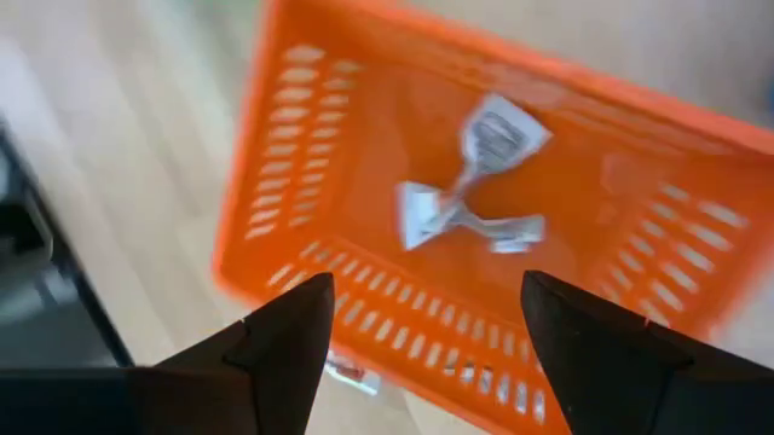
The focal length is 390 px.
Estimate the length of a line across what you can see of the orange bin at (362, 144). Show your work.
Physical size ~ 15.0 cm
Opposite edges: (237, 145), (728, 316)
Size in pixels = sqrt((728 - 237)**2 + (316 - 145)**2) = 520 px
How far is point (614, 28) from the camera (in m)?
0.138
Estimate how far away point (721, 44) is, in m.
0.129
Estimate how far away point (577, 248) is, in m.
0.155
